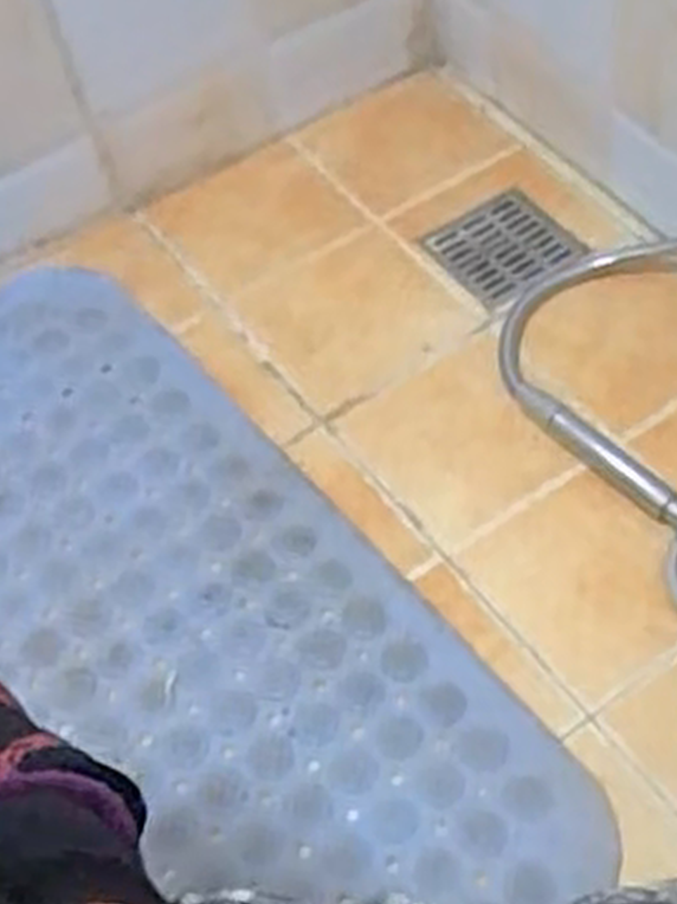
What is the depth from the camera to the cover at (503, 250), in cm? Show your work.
Edge pixels: (421, 243), (586, 253)
Actual size across the view: about 13.1 cm
Size in the image = sqrt((586 - 421)^2 + (253 - 243)^2) = 165 px
Focal length: about 1300 px
Depth = focal length * actual size / size in the image = 1300 * 13.1 / 165 = 103.2 cm
